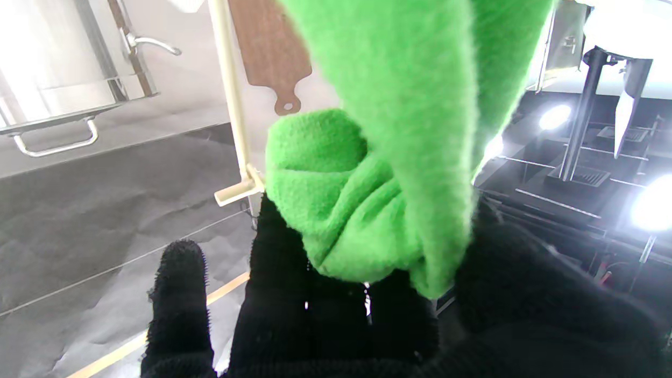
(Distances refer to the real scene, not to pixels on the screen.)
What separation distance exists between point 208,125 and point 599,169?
15.570 feet

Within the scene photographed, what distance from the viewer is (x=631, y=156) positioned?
3.603 metres

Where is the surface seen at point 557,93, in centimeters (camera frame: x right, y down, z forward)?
(351.3, -151.5, 471.0)

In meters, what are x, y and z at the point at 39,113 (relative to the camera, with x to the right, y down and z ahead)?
(-0.381, -0.097, 0.367)

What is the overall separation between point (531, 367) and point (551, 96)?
235.34 inches

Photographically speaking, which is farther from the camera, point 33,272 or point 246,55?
point 246,55

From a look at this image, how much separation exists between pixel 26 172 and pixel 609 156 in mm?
5222

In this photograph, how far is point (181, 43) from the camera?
1.470 feet

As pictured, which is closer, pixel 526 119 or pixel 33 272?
pixel 33 272

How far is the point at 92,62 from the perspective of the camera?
389 mm

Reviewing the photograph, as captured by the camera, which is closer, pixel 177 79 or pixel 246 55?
pixel 177 79

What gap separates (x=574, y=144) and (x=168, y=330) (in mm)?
1254

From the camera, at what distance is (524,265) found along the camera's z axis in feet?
0.215

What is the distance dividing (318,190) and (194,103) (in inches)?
18.45

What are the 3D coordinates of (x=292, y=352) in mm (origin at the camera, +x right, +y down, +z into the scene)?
(-13, 49, 86)

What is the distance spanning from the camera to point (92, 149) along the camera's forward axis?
405 mm

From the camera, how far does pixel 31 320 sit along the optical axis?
39.4 cm

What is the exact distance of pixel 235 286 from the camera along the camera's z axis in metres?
0.602

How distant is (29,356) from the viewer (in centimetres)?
39.7

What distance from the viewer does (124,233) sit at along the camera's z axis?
0.448 meters

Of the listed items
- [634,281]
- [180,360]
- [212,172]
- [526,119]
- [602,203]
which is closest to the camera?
[180,360]

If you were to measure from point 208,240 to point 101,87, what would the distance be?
28.9cm

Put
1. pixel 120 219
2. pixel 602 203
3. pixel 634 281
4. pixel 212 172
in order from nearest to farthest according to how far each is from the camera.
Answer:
pixel 120 219
pixel 212 172
pixel 634 281
pixel 602 203
